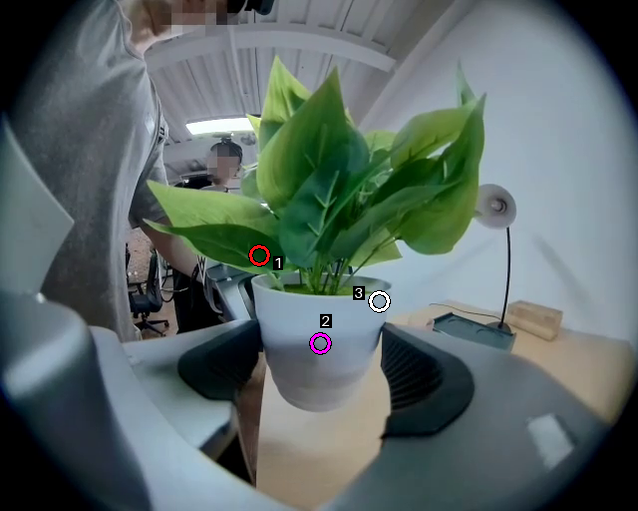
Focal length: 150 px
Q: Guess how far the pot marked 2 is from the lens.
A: 0.049 m
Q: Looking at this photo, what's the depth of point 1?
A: 0.058 m
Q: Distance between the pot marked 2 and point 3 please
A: 0.027 m
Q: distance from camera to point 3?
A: 0.054 m
